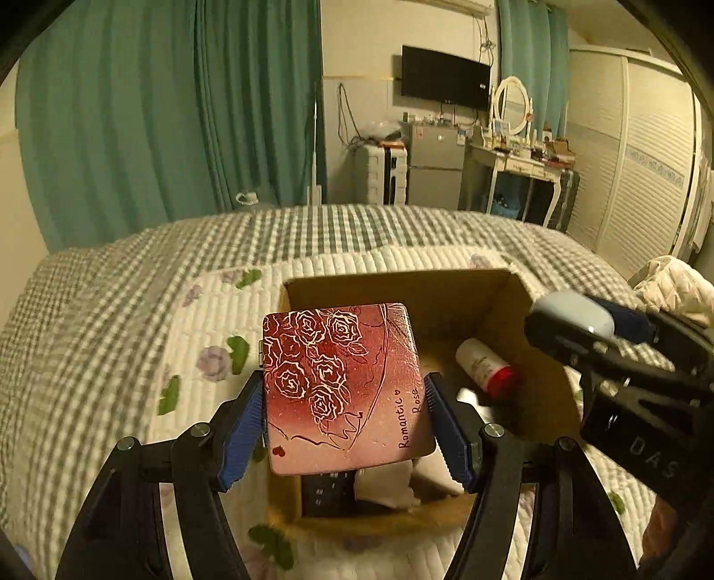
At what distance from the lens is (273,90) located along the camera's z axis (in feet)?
4.894

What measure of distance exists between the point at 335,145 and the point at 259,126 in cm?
60.6

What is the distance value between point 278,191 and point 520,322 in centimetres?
210.5

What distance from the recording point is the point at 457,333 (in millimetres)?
295

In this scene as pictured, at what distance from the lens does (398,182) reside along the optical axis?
162.9 cm

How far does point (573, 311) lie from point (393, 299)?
0.159 meters

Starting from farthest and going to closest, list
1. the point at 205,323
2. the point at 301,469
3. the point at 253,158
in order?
the point at 253,158
the point at 205,323
the point at 301,469

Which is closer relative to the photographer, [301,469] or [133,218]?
[301,469]

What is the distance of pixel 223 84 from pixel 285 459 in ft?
7.587

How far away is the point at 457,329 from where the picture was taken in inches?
11.44

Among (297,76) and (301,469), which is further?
(297,76)

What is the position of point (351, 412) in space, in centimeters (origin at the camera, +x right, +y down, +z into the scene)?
(0.2, 4.1, 10.1)

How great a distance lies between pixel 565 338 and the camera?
89 millimetres

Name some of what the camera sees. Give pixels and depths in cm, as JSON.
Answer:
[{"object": "bed", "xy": [112, 290], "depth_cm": 30.9}, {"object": "red rose-patterned tin", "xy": [343, 385], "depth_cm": 10.6}, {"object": "open cardboard box", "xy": [401, 290], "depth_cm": 23.7}, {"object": "red cap", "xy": [502, 383], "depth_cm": 21.2}]

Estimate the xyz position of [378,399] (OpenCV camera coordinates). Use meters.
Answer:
(0.013, 0.037, 0.104)

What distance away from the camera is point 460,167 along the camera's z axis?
64.27 inches

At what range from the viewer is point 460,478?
6.8 centimetres

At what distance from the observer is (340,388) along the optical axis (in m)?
0.105
